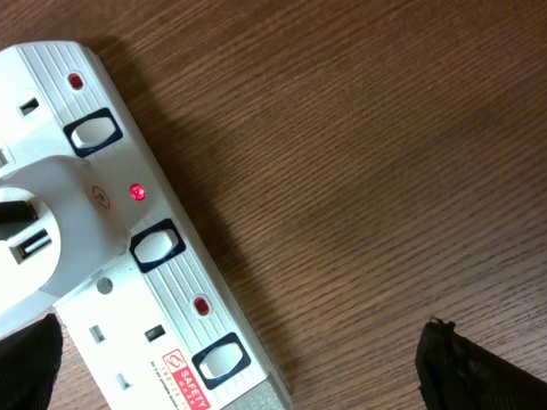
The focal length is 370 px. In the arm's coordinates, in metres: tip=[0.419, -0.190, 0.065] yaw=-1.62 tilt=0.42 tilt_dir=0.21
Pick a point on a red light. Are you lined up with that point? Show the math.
Red light: pixel (136, 188)
Spot straight below the gripper: (258, 277)
Gap right in the picture ~ -0.049 m
Gap up in the picture ~ 0.040 m
Picture right, in the arm's axes = (cos(yaw), sin(yaw)) = (cos(-1.62), sin(-1.62)) = (-0.049, -0.999)
Picture up, in the arm's axes = (-sin(yaw), cos(yaw)) = (0.999, -0.049)
Move = gap right * picture right + gap up * picture up = -0.049 * (-0.049, -0.999) + 0.040 * (0.999, -0.049) = (0.042, 0.047) m
New position = tip + move = (0.419, -0.190) + (0.042, 0.047) = (0.461, -0.143) m
Distance to move = sqrt(0.042**2 + 0.047**2) = 0.063 m
Lined up (within 0.02 m)? 0.063 >= 0.02, so no
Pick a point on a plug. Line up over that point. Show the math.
Plug: pixel (5, 279)
Spot straight below the gripper: (258, 277)
Gap right in the picture ~ -0.080 m
Gap up in the picture ~ 0.008 m
Picture right, in the arm's axes = (cos(yaw), sin(yaw)) = (cos(-1.62), sin(-1.62)) = (-0.049, -0.999)
Picture up, in the arm's axes = (-sin(yaw), cos(yaw)) = (0.999, -0.049)
Move = gap right * picture right + gap up * picture up = -0.080 * (-0.049, -0.999) + 0.008 * (0.999, -0.049) = (0.012, 0.080) m
New position = tip + move = (0.419, -0.190) + (0.012, 0.080) = (0.431, -0.110) m
Distance to move = sqrt(0.012**2 + 0.080**2) = 0.081 m
Lined up already (within 0.02 m)? 0.081 >= 0.02, so no
